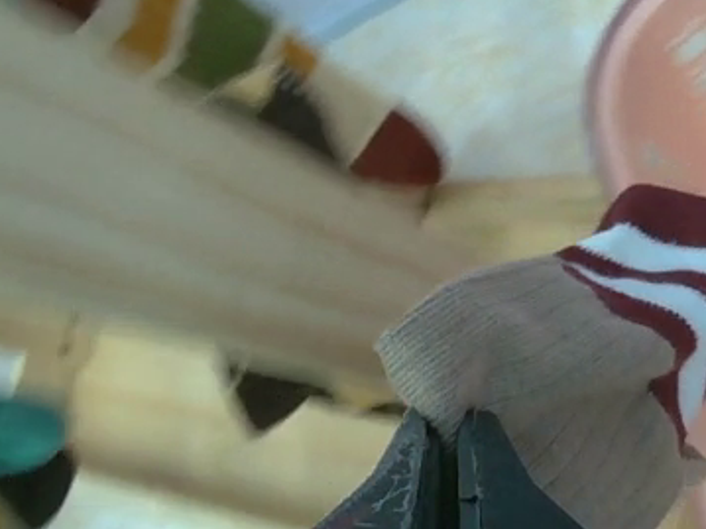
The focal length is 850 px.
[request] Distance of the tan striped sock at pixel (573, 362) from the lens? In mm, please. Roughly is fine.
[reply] 143 mm
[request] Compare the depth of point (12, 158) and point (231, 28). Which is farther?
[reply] point (231, 28)
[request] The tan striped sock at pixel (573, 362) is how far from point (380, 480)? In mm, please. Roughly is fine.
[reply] 53 mm
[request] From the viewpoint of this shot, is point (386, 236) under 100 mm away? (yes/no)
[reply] no
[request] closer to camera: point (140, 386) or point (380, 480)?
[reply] point (380, 480)
